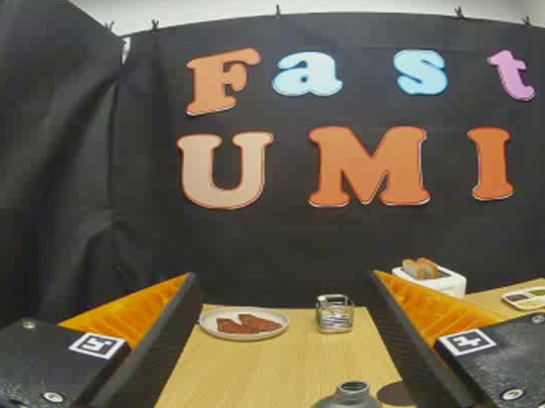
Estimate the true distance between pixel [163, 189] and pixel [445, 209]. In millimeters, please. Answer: 819 mm
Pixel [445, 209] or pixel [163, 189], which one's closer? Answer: pixel [445, 209]
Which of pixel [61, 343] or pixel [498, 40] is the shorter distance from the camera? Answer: pixel [61, 343]
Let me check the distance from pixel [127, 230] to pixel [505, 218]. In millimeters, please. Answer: 1132 mm
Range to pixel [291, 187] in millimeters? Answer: 891 mm
